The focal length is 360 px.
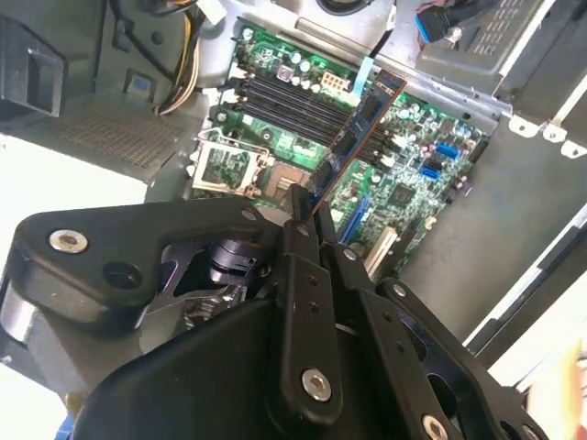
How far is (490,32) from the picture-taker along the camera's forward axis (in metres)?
0.212

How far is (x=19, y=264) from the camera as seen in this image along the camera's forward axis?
0.211ft

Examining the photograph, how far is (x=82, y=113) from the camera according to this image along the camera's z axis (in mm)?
256

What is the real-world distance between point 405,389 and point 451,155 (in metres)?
0.315

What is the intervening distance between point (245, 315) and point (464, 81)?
219 millimetres

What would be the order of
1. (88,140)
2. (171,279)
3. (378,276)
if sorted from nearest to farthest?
(171,279) < (88,140) < (378,276)

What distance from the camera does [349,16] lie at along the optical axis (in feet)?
0.994

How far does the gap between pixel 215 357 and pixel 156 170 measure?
180 millimetres

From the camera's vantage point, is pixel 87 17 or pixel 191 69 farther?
pixel 191 69

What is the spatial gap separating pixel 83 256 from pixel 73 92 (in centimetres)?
27.0

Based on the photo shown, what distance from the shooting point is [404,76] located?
32.5 cm

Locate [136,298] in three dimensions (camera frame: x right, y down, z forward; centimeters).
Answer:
(-2.9, 1.5, 6.7)

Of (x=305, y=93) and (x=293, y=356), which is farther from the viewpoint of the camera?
(x=305, y=93)

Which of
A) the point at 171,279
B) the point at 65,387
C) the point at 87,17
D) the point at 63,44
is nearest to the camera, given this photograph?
the point at 65,387

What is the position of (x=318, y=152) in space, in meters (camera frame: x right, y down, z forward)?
(0.025, -0.064, 0.345)

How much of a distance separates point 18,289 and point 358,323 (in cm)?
7.2

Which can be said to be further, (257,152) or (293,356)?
(257,152)

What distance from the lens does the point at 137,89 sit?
32.5 centimetres

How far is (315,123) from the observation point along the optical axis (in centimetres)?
32.6

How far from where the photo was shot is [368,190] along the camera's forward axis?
0.364m

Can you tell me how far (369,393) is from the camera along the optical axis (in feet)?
0.244

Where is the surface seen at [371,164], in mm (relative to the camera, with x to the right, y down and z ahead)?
(74, -52, 343)

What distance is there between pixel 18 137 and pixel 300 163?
221 millimetres
